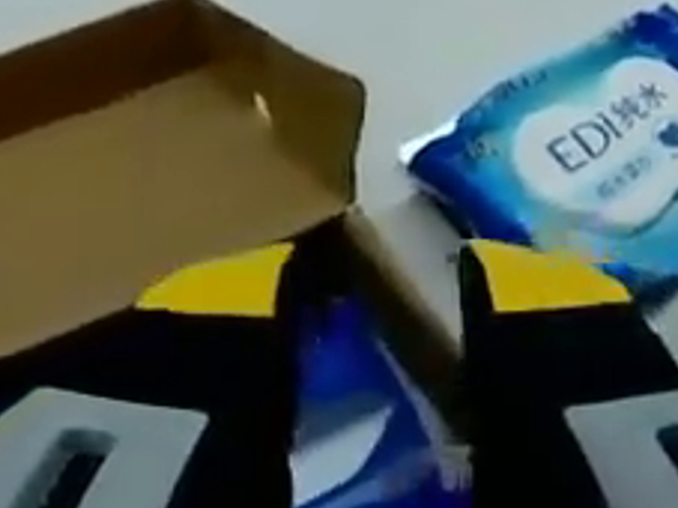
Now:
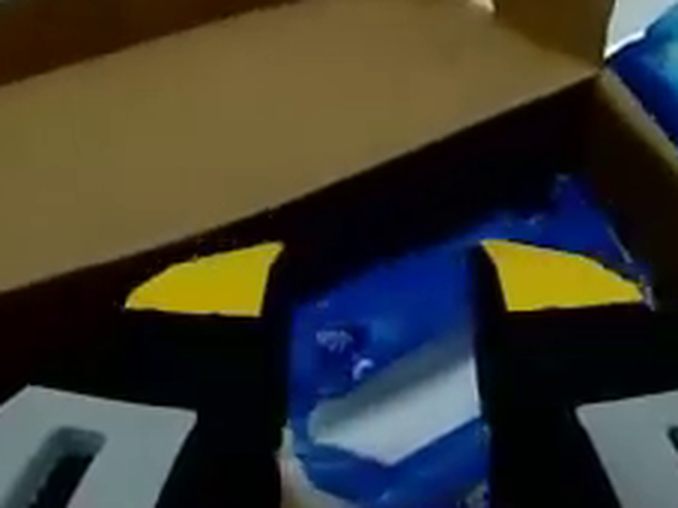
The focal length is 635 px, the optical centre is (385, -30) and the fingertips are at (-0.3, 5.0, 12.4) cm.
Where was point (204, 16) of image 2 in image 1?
[25, 123]
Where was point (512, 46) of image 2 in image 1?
[284, 169]
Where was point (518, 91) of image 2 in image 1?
[283, 221]
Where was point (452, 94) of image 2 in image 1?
[234, 215]
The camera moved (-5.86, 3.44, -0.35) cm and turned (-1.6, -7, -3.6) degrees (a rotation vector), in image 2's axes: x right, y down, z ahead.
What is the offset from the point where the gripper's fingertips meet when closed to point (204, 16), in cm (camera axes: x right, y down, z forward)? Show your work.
Match in image 1: (25, 123)
Lens distortion: too large to triangulate
Estimated depth: about 28.8 cm
Right of the camera: about -8.5 cm
Down from the camera: about 2.2 cm
Offset = (right, down, depth) - fingertips = (-8.5, 2.2, 28.8) - (-0.3, 5.0, 12.4) = (-8.2, -2.8, 16.4) cm
Would closing now pinch that exact spot? no
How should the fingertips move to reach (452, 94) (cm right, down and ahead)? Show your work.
Match in image 1: (234, 215)
Lens distortion: too large to triangulate
Estimated depth: about 19.2 cm
Right of the camera = (x - centre x) * depth / focal length = (452 - 385) * 19.2 / 635 = 2.0 cm
Down from the camera = (y - centre y) * depth / focal length = (94 - (-30)) * 19.2 / 635 = 3.7 cm
Offset = (right, down, depth) - fingertips = (2.0, 3.7, 19.2) - (-0.3, 5.0, 12.4) = (2.3, -1.3, 6.8) cm
Would closing now pinch that exact spot? no
